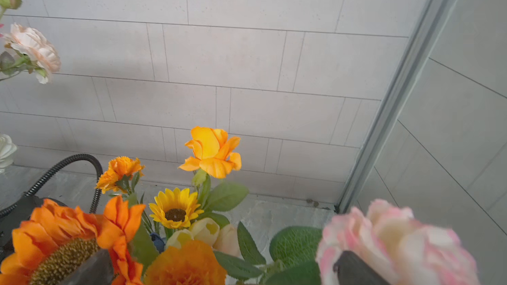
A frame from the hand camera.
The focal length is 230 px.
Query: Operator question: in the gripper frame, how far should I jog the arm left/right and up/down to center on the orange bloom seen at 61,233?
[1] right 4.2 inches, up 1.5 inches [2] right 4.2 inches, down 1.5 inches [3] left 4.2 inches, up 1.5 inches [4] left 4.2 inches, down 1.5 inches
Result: [4]
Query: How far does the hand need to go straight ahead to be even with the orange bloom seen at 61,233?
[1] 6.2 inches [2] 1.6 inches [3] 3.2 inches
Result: [2]
